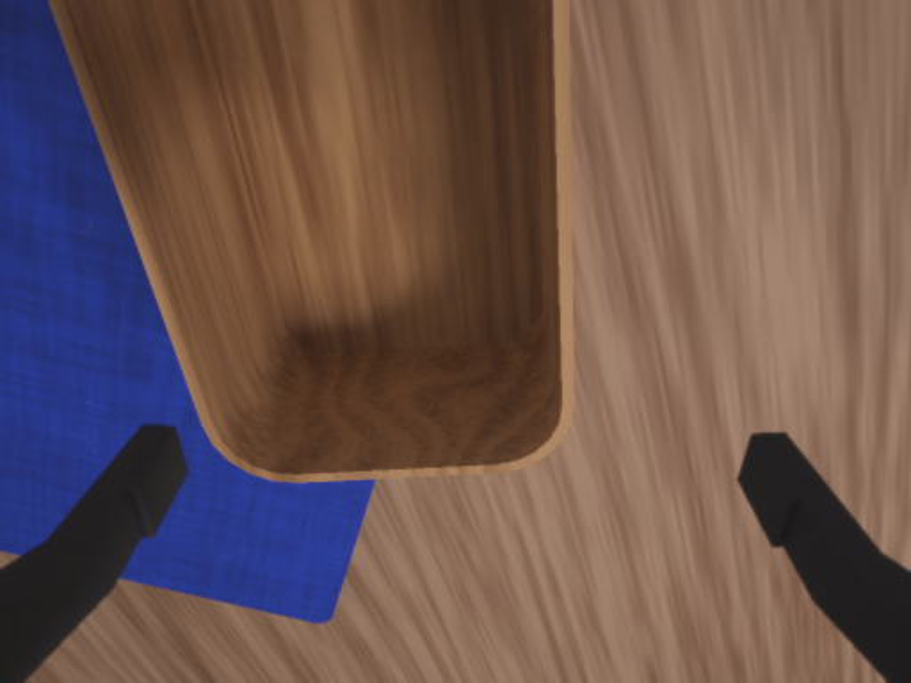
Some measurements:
(1) How far apart are the fingertips and the bin near (349, 221) (meters)?
Solution: From the fingertips, the distance to the bin near (349, 221) comes to 0.148 m.
(2) Can you confirm the jaws are lined up with the point at (351, 212) to within 0.02 m? Write 1 for yes and 0 for no.
Solution: 0
(3) Find: distance between gripper tips and the point at (769, 20). (in meters)
Solution: The point at (769, 20) is located 0.181 m from the end effector's fingertips.
